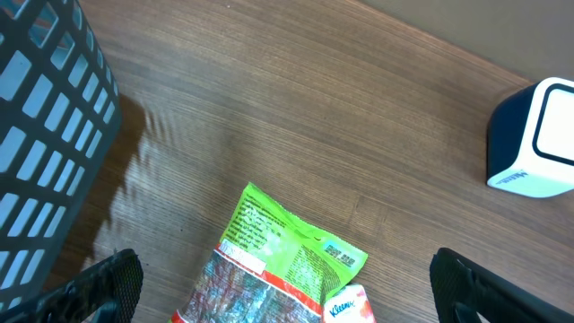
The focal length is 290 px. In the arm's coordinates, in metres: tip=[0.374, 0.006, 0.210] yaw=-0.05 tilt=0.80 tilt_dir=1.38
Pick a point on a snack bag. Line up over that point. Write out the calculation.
Snack bag: pixel (282, 265)
Where the gripper would land: (256, 263)
Gap right in the picture ≈ 0.023 m
Gap up in the picture ≈ -0.002 m
Picture right, in the arm's axes = (cos(yaw), sin(yaw)) = (cos(-0.05), sin(-0.05)) = (0.999, -0.050)
Picture up, in the arm's axes = (-sin(yaw), cos(yaw)) = (0.050, 0.999)
Move = gap right × picture right + gap up × picture up = 0.023 × (0.999, -0.050) + (-0.002) × (0.050, 0.999) = (0.023, -0.003) m
Goal = tip + move = (0.374, 0.006) + (0.023, -0.003) = (0.397, 0.003) m
Distance to move = √(0.023² + (-0.003)²) = 0.023 m
Lined up already (within 0.02 m)? 0.023 ≥ 0.02, so no
